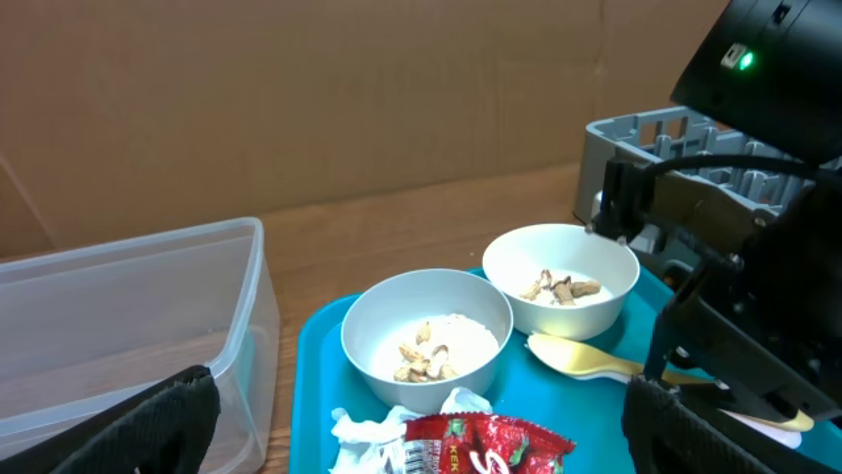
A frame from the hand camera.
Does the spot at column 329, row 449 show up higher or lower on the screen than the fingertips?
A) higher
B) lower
B
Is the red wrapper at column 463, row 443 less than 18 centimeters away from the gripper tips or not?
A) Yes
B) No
A
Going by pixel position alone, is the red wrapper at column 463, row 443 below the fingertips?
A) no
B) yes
B
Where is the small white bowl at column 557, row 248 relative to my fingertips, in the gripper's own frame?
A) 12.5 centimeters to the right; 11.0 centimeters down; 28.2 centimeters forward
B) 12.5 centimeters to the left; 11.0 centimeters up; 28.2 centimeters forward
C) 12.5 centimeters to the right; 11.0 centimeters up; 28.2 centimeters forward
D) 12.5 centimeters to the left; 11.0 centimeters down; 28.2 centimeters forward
A
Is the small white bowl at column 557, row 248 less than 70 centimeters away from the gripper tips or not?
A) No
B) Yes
B
